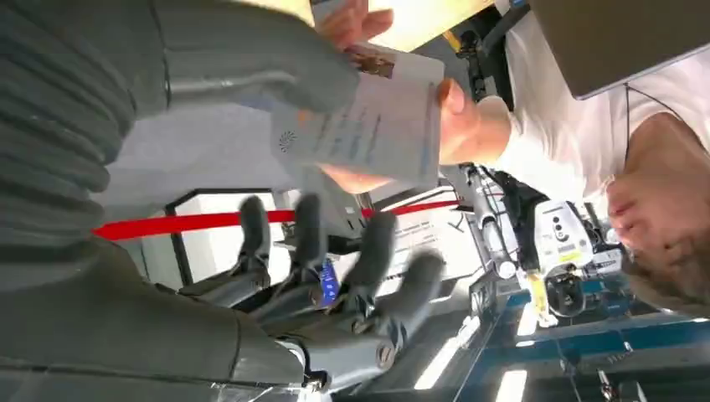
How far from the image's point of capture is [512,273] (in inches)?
88.69

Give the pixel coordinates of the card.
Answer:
[369, 117]
